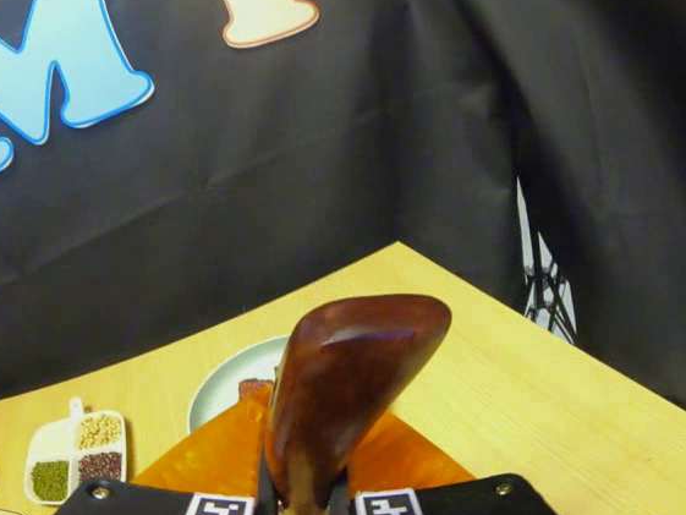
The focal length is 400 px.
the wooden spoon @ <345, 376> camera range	6.9 centimetres
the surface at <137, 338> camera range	57.6 centimetres
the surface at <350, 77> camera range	58.1 centimetres
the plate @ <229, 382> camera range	39.6 centimetres
